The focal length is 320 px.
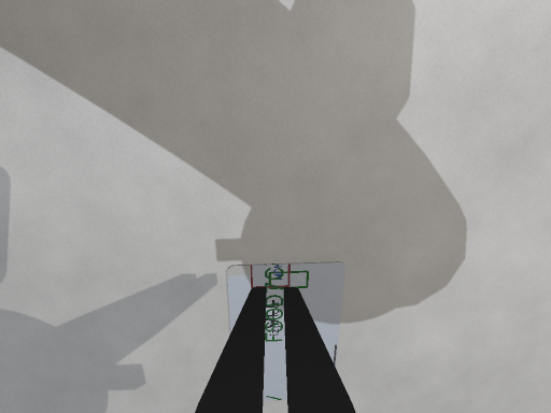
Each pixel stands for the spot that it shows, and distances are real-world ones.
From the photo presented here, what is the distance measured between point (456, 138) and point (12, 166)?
17.4 cm

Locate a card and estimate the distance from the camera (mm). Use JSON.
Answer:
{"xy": [319, 299], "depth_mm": 154}

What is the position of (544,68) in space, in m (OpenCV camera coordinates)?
(0.102, -0.053, 0.123)

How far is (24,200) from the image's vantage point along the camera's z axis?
128 millimetres

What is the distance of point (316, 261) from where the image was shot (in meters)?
0.148

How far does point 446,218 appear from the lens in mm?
144

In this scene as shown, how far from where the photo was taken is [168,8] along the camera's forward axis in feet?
0.353

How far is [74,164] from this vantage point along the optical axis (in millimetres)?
124

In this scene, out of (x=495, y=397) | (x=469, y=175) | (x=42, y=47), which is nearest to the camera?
(x=42, y=47)

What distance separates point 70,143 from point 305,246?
4.01 inches

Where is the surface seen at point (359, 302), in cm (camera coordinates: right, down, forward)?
(4.1, 4.7, 15.8)

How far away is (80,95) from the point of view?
116mm

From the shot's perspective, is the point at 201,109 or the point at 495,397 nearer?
the point at 201,109

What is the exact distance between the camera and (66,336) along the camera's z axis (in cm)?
15.3

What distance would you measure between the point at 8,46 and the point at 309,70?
10.3 centimetres

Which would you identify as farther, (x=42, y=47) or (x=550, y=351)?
(x=550, y=351)

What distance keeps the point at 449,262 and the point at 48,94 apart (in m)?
0.180

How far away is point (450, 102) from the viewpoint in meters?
0.125
